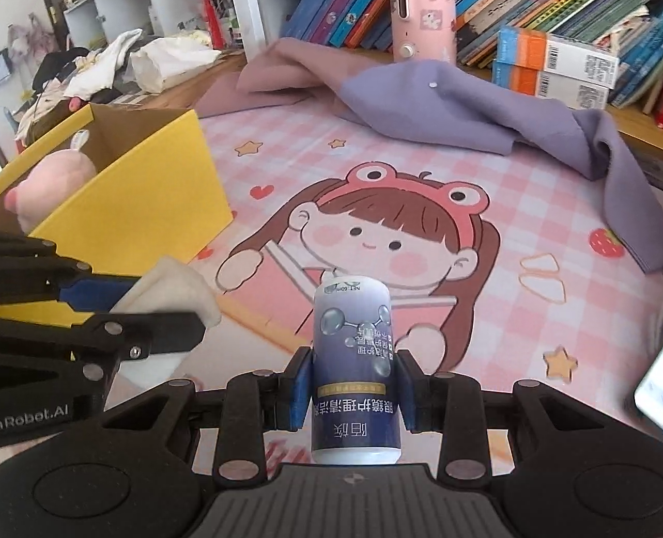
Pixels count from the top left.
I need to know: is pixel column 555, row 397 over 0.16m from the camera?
no
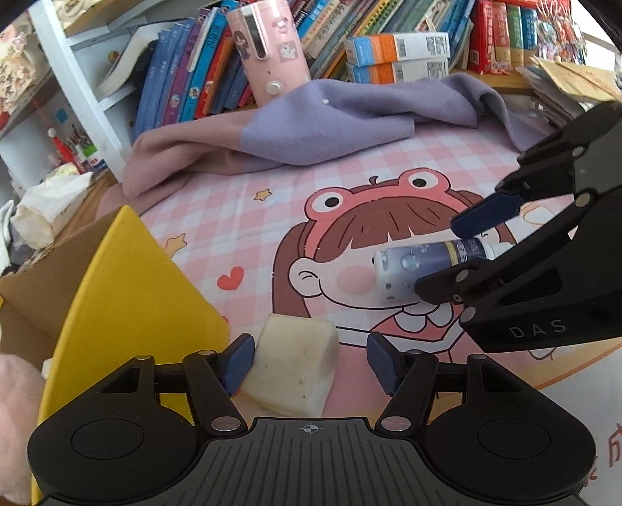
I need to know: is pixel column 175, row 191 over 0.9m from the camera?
no
